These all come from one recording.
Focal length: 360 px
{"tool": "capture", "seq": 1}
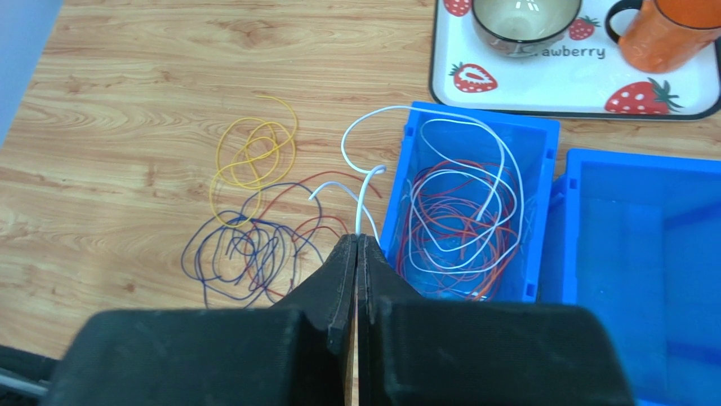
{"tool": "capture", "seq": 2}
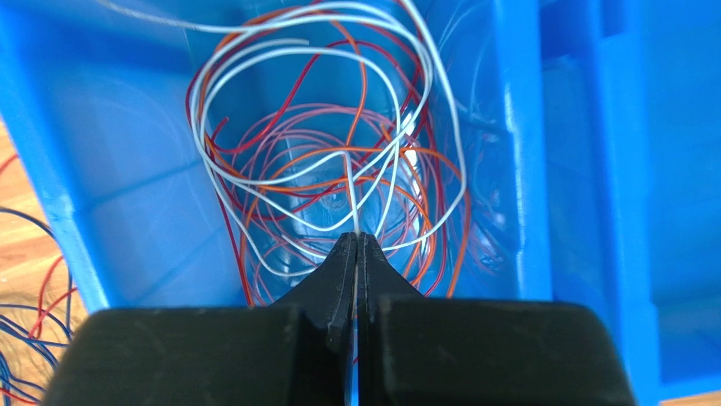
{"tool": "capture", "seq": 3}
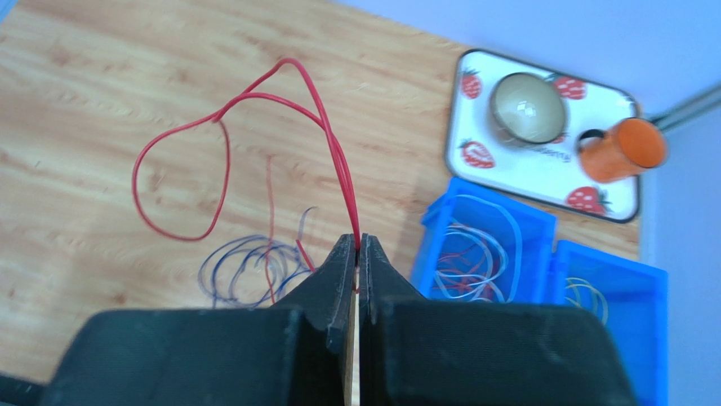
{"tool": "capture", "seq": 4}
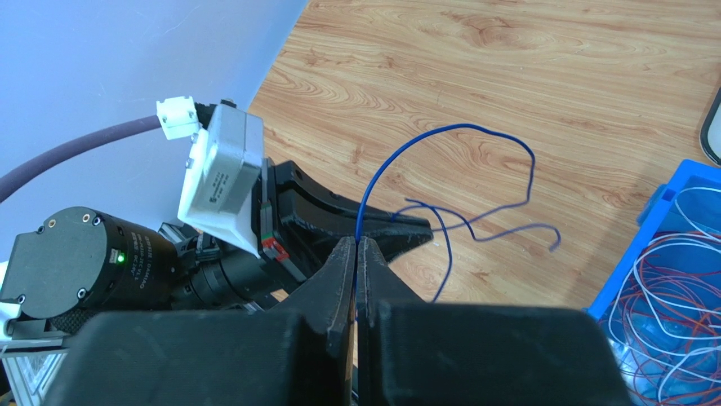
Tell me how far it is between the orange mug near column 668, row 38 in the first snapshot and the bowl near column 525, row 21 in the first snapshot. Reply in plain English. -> The direct distance between the orange mug near column 668, row 38 in the first snapshot and the bowl near column 525, row 21 in the first snapshot works out to 16.2 cm.
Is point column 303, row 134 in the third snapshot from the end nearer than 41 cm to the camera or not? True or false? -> True.
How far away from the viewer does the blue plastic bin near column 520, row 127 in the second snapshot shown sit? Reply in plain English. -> The photo places the blue plastic bin near column 520, row 127 in the second snapshot shown at a depth of 9.9 cm.
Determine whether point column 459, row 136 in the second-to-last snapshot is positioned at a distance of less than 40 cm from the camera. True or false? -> False.
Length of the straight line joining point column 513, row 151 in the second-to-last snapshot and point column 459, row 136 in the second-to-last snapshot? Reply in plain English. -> Point column 513, row 151 in the second-to-last snapshot and point column 459, row 136 in the second-to-last snapshot are 9.9 cm apart.
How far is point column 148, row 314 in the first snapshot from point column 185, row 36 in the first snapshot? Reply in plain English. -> The straight-line distance between point column 148, row 314 in the first snapshot and point column 185, row 36 in the first snapshot is 72.5 cm.
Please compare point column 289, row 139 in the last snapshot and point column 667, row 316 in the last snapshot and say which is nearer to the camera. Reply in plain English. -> Out of point column 289, row 139 in the last snapshot and point column 667, row 316 in the last snapshot, closest to the camera is point column 667, row 316 in the last snapshot.
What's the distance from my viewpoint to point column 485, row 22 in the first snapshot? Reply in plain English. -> The distance from the camera to point column 485, row 22 in the first snapshot is 49.0 cm.
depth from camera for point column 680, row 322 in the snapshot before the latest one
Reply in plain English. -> The z-distance from the camera to point column 680, row 322 in the snapshot before the latest one is 57.6 cm.
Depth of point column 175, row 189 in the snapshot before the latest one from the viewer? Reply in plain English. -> Point column 175, row 189 in the snapshot before the latest one is at a depth of 53.6 cm.
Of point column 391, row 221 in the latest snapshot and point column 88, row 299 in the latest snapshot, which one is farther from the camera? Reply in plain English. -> From the camera's viewpoint, the farther of point column 88, row 299 in the latest snapshot and point column 391, row 221 in the latest snapshot is point column 391, row 221 in the latest snapshot.
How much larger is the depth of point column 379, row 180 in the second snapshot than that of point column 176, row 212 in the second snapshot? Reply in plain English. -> The front-to-back separation from point column 176, row 212 in the second snapshot back to point column 379, row 180 in the second snapshot is 3.2 cm.
